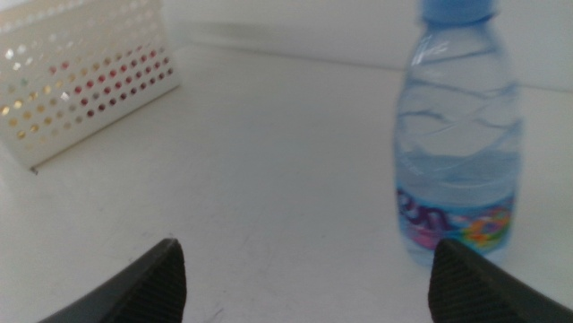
**With 1.5 in more along my pointing direction, would I still be short of the bottle @ (461,135)?**
yes

**With 18 in more along my pointing direction, would I still be short of the dustbin @ (81,75)?**
no

**Is the gripper more to the left than the bottle @ (461,135) is?**
yes

**which way to nudge the arm for the dustbin @ (81,75), left or right**
left

